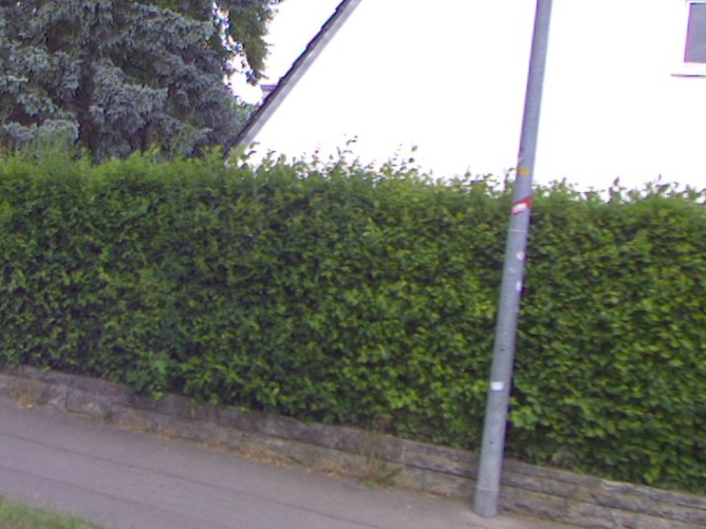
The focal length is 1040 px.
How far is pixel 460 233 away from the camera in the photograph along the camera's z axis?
7.45 m

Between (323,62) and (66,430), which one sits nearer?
(66,430)

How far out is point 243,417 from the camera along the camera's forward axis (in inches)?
307

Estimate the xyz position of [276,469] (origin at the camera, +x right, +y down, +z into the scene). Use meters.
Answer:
(-0.56, 1.41, 7.49)

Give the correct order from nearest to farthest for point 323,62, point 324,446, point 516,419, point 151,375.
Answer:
1. point 516,419
2. point 324,446
3. point 151,375
4. point 323,62

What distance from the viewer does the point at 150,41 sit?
16.6m

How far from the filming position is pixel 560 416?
7.00m

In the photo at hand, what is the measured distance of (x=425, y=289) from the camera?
7457 mm

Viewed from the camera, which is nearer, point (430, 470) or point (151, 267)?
point (430, 470)

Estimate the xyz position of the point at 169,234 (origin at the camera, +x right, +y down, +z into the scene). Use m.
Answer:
(-1.46, -0.22, 8.16)

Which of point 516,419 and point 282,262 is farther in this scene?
point 282,262

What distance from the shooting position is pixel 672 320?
681cm

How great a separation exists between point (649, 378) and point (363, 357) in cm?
180

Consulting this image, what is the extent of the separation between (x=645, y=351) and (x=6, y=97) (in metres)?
12.0

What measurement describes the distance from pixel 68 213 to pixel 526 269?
12.5 feet

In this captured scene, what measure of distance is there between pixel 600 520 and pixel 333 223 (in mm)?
2609

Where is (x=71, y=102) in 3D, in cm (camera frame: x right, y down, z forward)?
(-505, -282, 1826)

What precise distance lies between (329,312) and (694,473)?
8.15 ft

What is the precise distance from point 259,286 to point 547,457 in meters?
2.29

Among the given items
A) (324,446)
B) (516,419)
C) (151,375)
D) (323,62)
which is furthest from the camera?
(323,62)

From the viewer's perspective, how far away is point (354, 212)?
7.72 m

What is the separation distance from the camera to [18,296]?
857 cm

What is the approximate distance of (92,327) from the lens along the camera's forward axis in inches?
328
